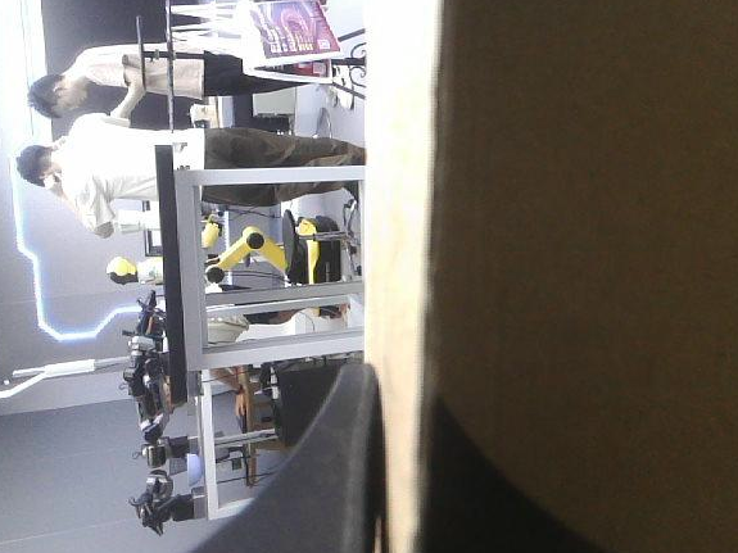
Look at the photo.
**How much distance separates the camera from the spot at pixel (727,28) in metres?**
Around 0.07 meters

**what is distance between the spot at pixel (727,28) and the spot at pixel (180,46)
I need it in metres.**
Around 3.13 meters

**For the log: distance between the spot at pixel (716,168) and the spot at pixel (85,103) in metres?**
Around 3.88 meters

**I need to know which of the spot at pixel (716,168) and the spot at pixel (18,483) is farther from the camera.**
The spot at pixel (18,483)

